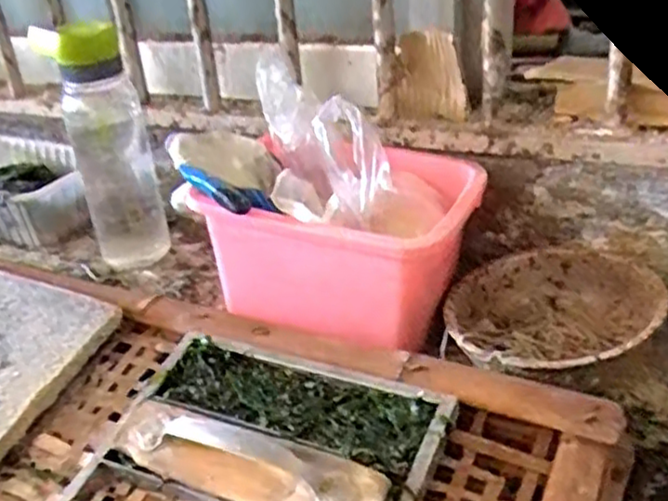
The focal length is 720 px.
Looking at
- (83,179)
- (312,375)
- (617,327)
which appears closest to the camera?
(312,375)

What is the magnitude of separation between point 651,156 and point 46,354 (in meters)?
0.59

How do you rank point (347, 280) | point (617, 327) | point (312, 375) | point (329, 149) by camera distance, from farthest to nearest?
point (347, 280)
point (617, 327)
point (329, 149)
point (312, 375)

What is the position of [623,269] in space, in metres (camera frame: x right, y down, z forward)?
(0.289, 0.019, 0.720)

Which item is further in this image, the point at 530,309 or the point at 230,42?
the point at 230,42

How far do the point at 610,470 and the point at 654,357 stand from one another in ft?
1.10

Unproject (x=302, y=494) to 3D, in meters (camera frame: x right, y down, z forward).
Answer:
(-0.021, 0.164, 0.487)

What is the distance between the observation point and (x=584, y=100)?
28.83 inches

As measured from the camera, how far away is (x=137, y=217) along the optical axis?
0.90 meters

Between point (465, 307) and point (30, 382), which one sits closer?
point (30, 382)

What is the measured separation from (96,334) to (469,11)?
52.5 cm

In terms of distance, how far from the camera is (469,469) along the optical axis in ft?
1.69

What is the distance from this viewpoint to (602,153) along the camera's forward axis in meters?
0.71

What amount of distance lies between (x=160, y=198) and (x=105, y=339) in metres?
0.27

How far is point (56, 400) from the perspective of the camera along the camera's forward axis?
2.103 feet

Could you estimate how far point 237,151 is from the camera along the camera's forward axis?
753 millimetres

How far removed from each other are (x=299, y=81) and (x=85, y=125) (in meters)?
0.25

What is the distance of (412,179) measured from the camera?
800mm

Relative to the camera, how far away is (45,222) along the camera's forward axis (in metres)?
0.96

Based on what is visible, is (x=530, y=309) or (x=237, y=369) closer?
(x=237, y=369)

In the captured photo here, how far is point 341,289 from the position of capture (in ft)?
2.74

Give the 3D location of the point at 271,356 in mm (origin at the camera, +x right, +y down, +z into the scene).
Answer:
(-52, 88, 603)

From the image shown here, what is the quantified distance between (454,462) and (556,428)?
0.08 meters
